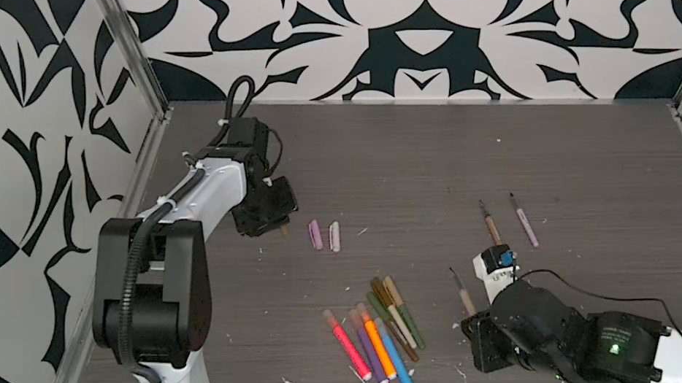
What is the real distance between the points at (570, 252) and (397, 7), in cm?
57.2
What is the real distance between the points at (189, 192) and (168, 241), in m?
0.094
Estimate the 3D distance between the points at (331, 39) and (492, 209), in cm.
48.0
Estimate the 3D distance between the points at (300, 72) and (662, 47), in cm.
77.8
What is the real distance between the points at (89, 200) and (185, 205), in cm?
55.6
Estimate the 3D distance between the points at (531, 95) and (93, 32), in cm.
91.3
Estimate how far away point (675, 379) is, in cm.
49.9
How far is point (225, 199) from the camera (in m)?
0.672
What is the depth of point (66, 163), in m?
0.945
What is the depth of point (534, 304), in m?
0.555
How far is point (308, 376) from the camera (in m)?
0.861
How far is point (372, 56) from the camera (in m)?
1.175
